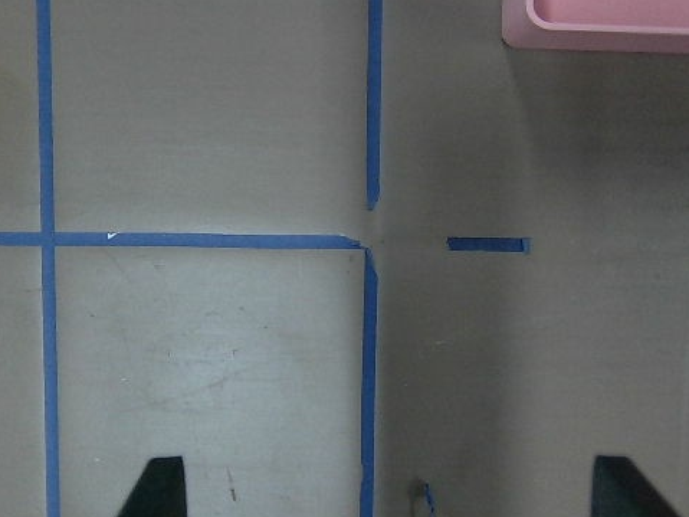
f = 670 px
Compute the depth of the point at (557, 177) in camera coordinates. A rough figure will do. Approximately 19 in.
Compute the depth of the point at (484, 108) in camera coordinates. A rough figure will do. Approximately 19 in.
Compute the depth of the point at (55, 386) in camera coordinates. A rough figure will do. Approximately 20 in.
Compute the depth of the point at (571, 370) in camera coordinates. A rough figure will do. Approximately 20 in.
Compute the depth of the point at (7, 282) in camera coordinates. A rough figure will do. Approximately 20 in.
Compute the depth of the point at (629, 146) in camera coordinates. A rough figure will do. Approximately 19 in.
